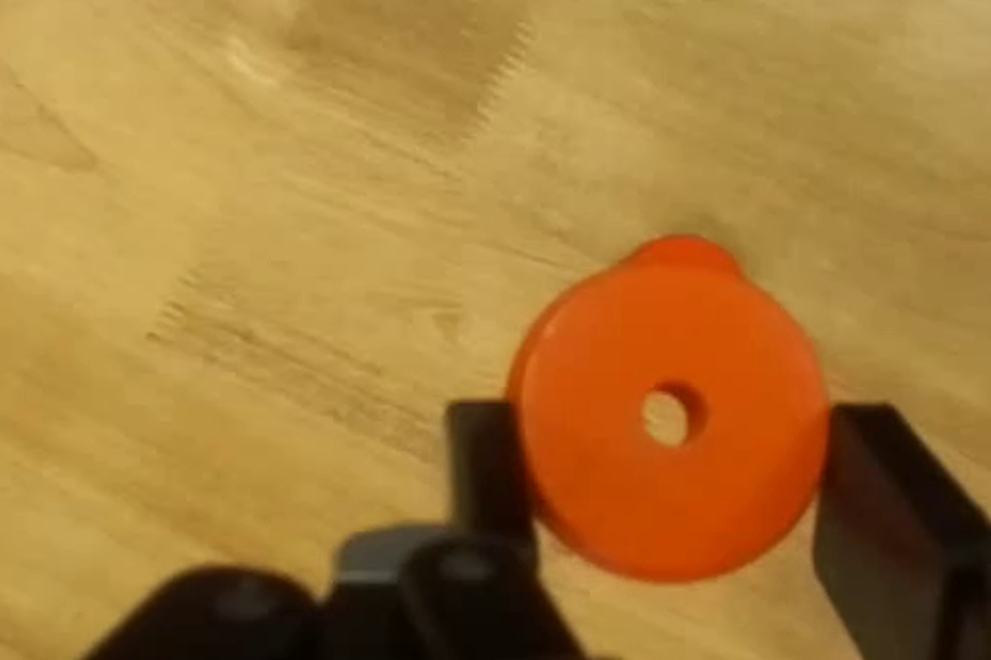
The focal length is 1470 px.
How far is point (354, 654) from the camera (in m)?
0.121
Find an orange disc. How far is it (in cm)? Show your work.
Pixel: (669, 510)
Endpoints: (589, 279), (749, 560)
Span in pixels = sqrt((749 - 589)^2 + (560 - 279)^2) = 323 px
Real span: about 3.5 cm
Distance from the camera = focal length * real span / span in pixels = 1470 * 3.5 / 323 = 15.9 cm
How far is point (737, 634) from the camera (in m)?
0.413
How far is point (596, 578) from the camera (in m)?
0.407
